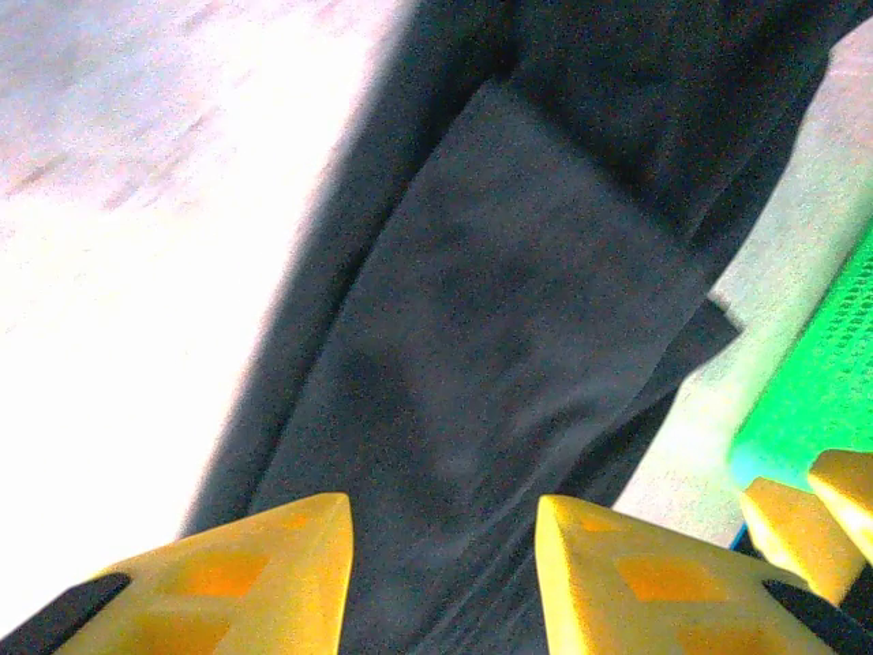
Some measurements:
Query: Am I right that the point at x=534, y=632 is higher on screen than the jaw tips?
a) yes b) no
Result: b
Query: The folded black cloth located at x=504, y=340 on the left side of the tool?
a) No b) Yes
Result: a
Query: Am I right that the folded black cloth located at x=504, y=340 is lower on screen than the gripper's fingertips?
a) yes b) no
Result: b
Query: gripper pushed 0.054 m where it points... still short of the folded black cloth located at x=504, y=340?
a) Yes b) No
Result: a
